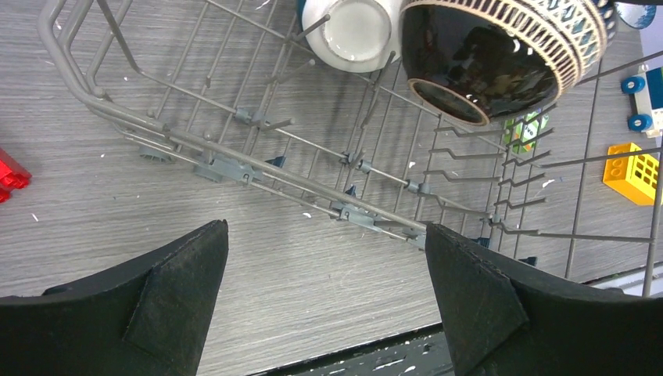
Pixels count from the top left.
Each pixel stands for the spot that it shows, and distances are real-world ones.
Pixel [510, 194] lies at a distance from pixel [114, 244] of about 458 millimetres.
Pixel [510, 194] sits deeper in the scene than pixel [98, 310], by 383 millimetres.
The photo places pixel [103, 233] at a depth of 289 millimetres.
